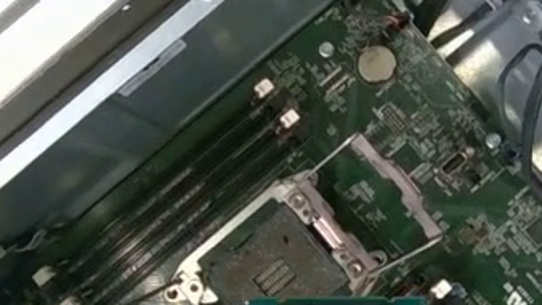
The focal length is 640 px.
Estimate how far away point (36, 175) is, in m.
0.244
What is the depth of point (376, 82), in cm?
33.7
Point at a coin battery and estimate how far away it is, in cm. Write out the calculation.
Location: (379, 60)
Edges: (356, 65), (396, 65)
Size in pixels = 396 − 356 = 40 px
Real size ≈ 2.1 cm
Distance = focal length × real size ÷ size in pixels = 640 × 2.1 ÷ 40 = 33.6 cm
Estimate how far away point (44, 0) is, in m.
0.371
